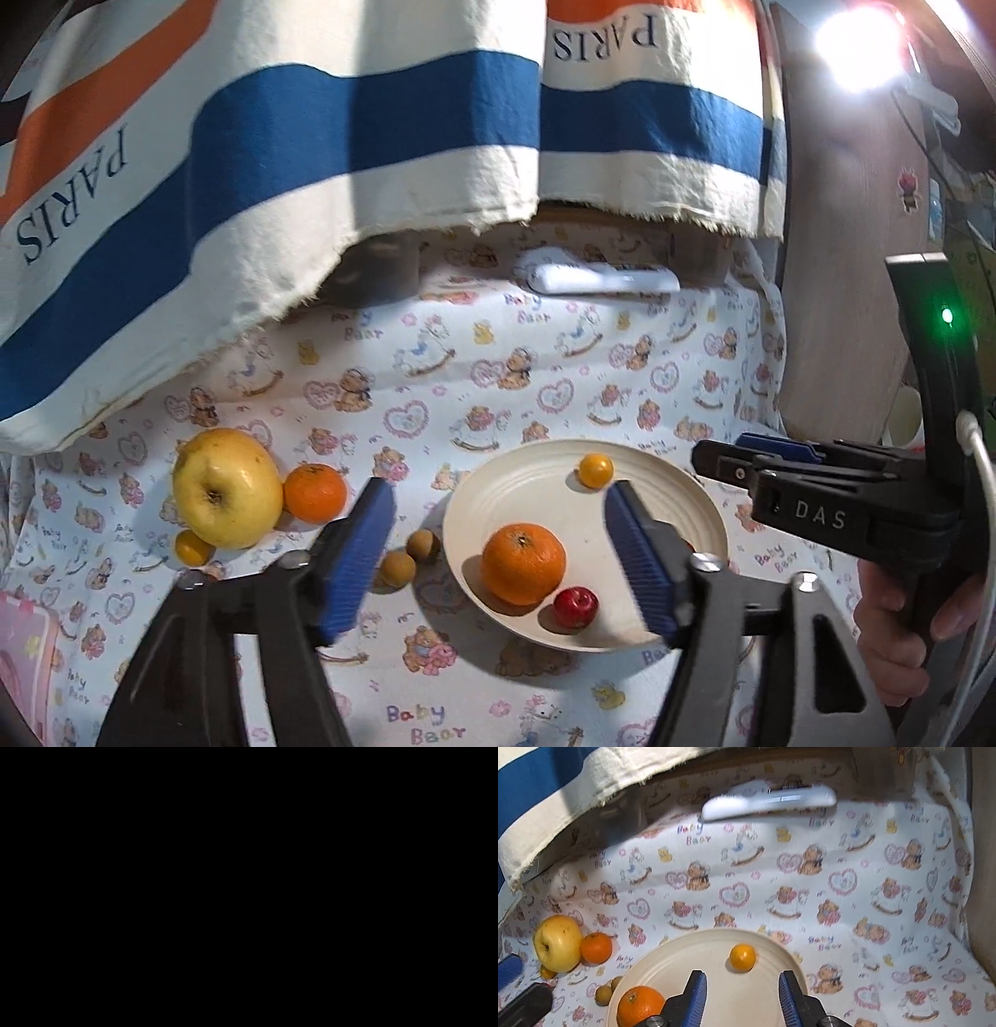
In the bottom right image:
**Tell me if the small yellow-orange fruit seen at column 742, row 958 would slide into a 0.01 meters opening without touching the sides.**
no

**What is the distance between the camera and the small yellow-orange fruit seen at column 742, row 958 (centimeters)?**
23.5 centimeters

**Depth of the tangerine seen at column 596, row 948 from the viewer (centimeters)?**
28.7 centimeters

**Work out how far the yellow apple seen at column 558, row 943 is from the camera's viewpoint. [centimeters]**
25.5 centimeters

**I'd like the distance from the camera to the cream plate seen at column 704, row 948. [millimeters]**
273 millimeters

